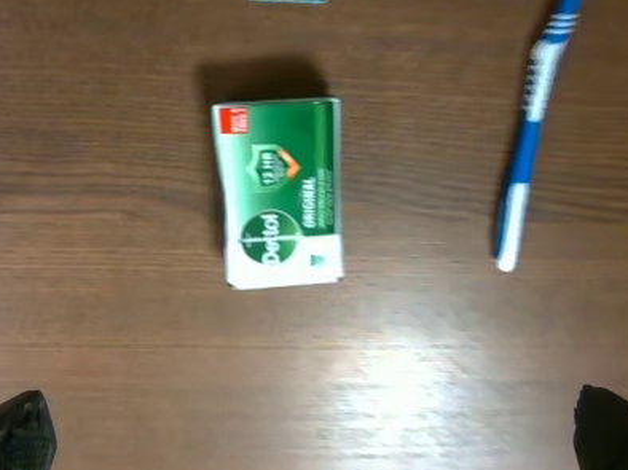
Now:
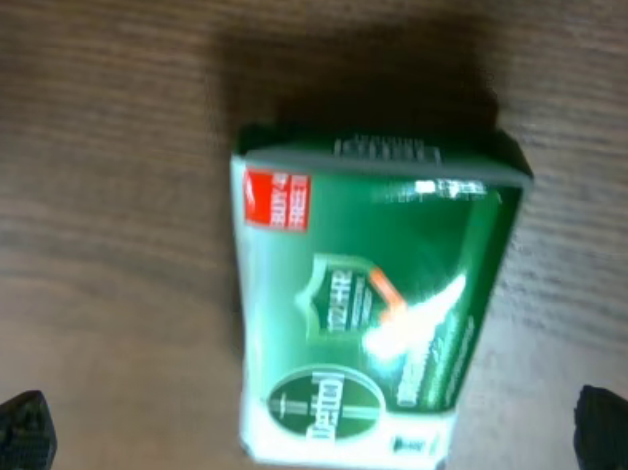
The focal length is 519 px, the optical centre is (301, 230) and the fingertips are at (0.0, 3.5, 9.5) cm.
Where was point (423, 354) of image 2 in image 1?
[312, 195]
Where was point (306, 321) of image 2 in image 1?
[254, 182]
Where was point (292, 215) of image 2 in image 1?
[240, 127]
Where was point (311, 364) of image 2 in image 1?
[259, 210]
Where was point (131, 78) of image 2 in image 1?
[160, 90]
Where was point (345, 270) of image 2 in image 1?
[267, 151]
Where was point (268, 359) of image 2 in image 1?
[238, 210]
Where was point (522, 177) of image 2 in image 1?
[334, 99]
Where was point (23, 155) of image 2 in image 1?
[102, 136]
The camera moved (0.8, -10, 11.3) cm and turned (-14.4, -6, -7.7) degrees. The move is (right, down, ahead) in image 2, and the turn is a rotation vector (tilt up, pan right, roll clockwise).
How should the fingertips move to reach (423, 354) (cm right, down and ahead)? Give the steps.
Match in image 1: (312, 195)
Lens distortion: small
Corrected for the turn = (312, 195) rotated by (14.4, 6, 7.7) degrees = (383, 64)
Disparity in y = 64 - 354 = -290 px
Pixels from centre = 64 - 230 = -166 px
Depth = (focal length * move down - pixels from centre * move ahead) / disparity = (519 * (-10) - (-166) * 11.3) / (-290) = (-5190 - (-1875.8)) / (-290) = -3314.2 / (-290) = 11.4 cm
Right of the camera = (x - centre x) * depth / focal length = (423 - 301) * 11.4 / 519 = 2.7 cm
Down from the camera = (y - centre y) * depth / focal length = (354 - 230) * 11.4 / 519 = 2.7 cm
Offset = (right, down, depth) - fingertips = (2.7, 2.7, 11.4) - (0.0, 3.5, 9.5) = (2.7, -0.8, 1.9) cm
If I closed now, would that point be between the fingertips? no
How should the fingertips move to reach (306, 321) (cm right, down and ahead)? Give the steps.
Match in image 1: (254, 182)
Lens distortion: small
Corrected for the turn = (254, 182) rotated by (14.4, 6, 7.7) degrees = (324, 42)
Disparity in y = 42 - 321 = -279 px
Pixels from centre = 42 - 230 = -188 px
Depth = (focal length * move down - pixels from centre * move ahead) / disparity = (519 * (-10) - (-188) * 11.3) / (-279) = (-5190 - (-2124.4)) / (-279) = -3065.6 / (-279) = 11.0 cm
Right of the camera = (x - centre x) * depth / focal length = (306 - 301) * 11.0 / 519 = 0.1 cm
Down from the camera = (y - centre y) * depth / focal length = (321 - 230) * 11.0 / 519 = 1.9 cm
Offset = (right, down, depth) - fingertips = (0.1, 1.9, 11.0) - (0.0, 3.5, 9.5) = (0.1, -1.6, 1.5) cm
If I closed now, would that point be between the fingertips? no
